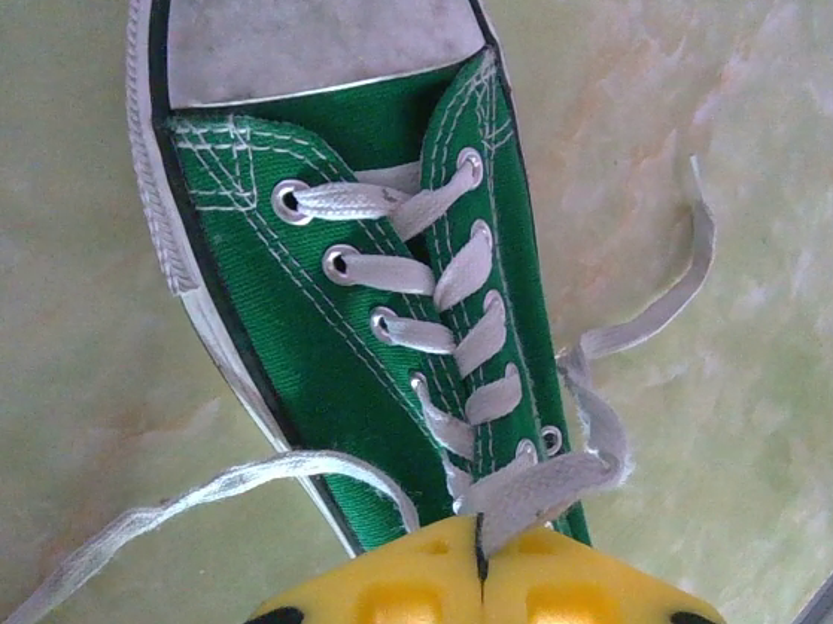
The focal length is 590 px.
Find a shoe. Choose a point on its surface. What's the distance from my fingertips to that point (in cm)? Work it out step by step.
Where the fingertips would meet: pixel (483, 511), depth ≈ 9.5 cm
Shoe: pixel (379, 337), depth ≈ 13.7 cm
Ahead = object depth - fingertip depth = 13.7 - 9.5 = 4.2 cm
Right of the fingertips ≈ -2.4 cm
Down from the fingertips ≈ -2.8 cm
Straight-line distance = √(ahead² + right² + down²) = √(4.2² + (-2.4)² + (-2.8)²) = 5.6 cm
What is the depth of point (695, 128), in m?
0.22
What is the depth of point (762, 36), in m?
0.23
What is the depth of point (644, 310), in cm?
21.8
